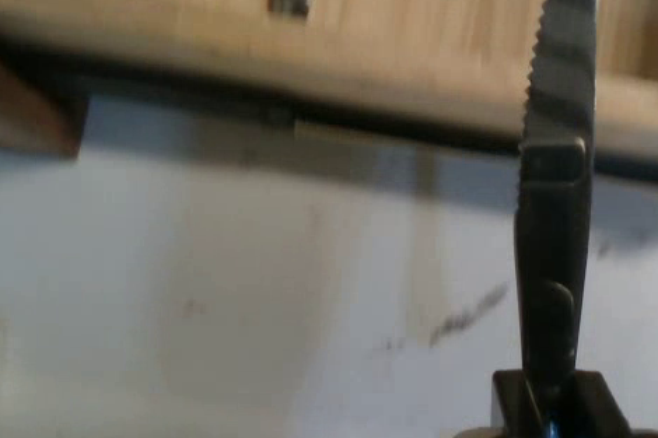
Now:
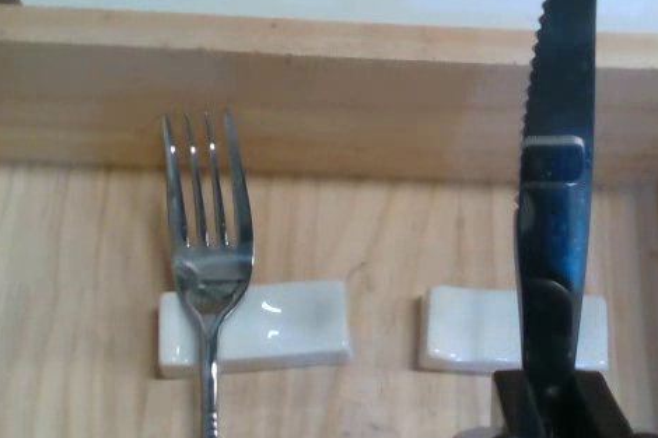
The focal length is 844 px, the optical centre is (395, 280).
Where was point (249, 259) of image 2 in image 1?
out of view
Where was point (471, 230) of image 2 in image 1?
out of view
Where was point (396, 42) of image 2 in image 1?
out of view
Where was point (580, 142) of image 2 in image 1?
moved
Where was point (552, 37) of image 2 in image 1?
moved
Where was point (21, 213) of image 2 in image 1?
out of view
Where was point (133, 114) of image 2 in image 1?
out of view
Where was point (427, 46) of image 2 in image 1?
out of view
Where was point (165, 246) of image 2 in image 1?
out of view
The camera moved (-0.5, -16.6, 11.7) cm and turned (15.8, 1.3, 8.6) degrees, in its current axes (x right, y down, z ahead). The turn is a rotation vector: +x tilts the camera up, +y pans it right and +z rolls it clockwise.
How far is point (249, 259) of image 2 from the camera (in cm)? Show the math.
In image 1: out of view, so can't triangulate
Estimated depth ≈ 33.1 cm
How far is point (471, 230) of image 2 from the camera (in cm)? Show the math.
In image 1: out of view, so can't triangulate
Estimated depth ≈ 36.4 cm
